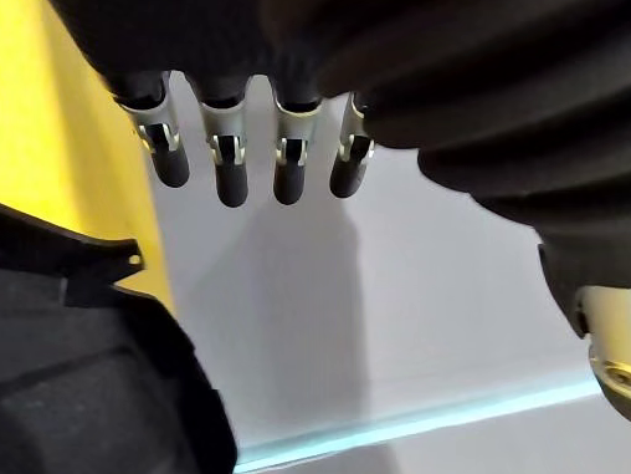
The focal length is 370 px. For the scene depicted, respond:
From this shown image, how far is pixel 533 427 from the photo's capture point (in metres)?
0.718

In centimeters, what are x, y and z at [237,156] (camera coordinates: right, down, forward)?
(-3.6, -3.7, 17.2)

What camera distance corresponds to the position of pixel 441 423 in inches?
27.54

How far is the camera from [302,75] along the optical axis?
0.096 metres

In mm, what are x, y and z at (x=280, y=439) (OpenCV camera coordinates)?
(-65, 367, 664)

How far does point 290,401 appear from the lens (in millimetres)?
671

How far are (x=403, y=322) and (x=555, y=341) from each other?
1.024ft

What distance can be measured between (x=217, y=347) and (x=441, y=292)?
435 mm

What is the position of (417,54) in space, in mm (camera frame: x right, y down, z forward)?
(20, -35, 75)

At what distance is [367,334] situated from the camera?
703 millimetres

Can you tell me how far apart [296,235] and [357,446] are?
1.314ft

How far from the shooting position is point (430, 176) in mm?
111

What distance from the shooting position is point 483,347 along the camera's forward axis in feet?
2.389

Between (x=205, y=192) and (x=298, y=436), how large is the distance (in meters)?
0.476

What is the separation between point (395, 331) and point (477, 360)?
171mm

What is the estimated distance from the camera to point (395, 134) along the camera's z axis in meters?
0.102

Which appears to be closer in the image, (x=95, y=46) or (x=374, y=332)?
(x=95, y=46)

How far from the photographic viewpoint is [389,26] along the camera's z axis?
75 mm

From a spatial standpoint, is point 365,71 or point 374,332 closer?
point 365,71

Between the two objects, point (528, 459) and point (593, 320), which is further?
point (528, 459)

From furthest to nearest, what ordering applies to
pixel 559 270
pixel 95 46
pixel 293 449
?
pixel 293 449
pixel 559 270
pixel 95 46

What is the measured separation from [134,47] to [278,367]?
66.1 cm

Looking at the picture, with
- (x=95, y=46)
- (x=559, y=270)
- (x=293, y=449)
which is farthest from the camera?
(x=293, y=449)
